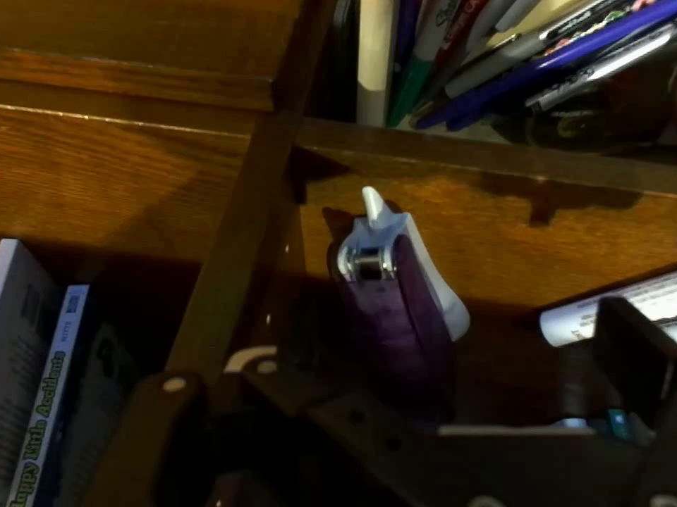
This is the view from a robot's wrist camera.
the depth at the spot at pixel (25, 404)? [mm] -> 276 mm.
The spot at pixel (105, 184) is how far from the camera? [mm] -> 231 mm.
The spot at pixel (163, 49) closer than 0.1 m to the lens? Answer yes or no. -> No.
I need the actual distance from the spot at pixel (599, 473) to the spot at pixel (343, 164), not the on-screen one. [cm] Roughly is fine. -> 14 cm.
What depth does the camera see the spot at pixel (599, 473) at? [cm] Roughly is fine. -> 8 cm.
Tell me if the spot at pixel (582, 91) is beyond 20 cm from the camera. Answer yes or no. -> Yes.
